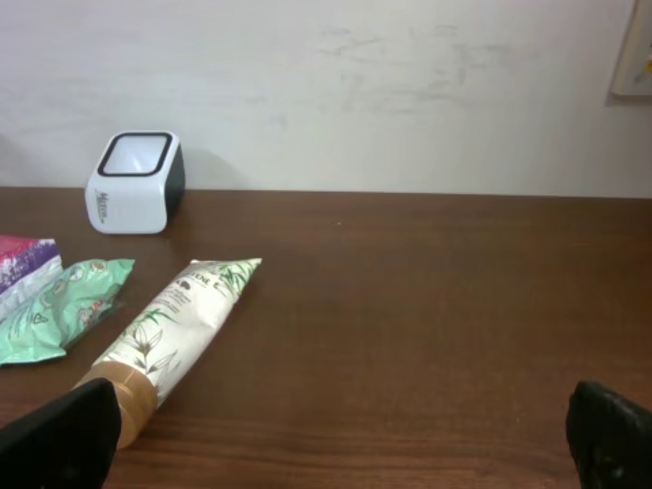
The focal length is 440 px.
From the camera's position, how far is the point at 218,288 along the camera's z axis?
374 millimetres

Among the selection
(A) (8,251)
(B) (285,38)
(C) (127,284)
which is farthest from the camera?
(B) (285,38)

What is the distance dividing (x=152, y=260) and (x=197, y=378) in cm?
18.9

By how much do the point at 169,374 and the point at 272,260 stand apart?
20.1 centimetres

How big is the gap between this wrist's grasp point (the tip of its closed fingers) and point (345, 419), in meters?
0.219

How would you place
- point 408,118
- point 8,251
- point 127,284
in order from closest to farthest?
1. point 8,251
2. point 127,284
3. point 408,118

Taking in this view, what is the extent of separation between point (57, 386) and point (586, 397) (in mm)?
352

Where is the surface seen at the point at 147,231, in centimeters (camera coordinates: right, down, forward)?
(-20.9, -1.5, 52.2)

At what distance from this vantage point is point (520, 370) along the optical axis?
0.333 meters

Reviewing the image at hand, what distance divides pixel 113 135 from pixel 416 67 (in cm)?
41.9

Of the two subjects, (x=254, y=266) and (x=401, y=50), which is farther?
(x=401, y=50)

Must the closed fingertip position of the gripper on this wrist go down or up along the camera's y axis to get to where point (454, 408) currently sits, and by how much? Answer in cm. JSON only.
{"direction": "down", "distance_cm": 7.9}

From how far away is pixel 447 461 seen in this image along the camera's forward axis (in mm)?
269

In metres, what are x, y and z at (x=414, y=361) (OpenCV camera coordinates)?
(0.070, 0.092, 0.343)

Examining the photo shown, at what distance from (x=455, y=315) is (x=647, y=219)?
35.9 cm

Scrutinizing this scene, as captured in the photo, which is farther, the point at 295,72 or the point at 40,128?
the point at 40,128

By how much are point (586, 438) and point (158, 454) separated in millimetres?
263

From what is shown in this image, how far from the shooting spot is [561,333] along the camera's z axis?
37.0 cm

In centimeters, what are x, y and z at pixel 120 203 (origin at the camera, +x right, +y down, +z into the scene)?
(-23.3, -4.7, 50.4)

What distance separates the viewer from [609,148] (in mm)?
592

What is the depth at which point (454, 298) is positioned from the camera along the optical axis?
0.413 metres

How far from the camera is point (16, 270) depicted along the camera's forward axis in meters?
0.363

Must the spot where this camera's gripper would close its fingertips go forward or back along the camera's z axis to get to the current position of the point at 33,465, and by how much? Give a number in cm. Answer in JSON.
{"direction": "back", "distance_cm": 2.3}

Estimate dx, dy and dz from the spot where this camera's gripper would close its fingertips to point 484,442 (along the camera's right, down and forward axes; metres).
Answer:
(0.100, 0.092, 0.185)

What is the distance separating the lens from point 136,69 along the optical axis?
0.568 metres

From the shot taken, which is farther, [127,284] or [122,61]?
[122,61]

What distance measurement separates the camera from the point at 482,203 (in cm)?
60.3
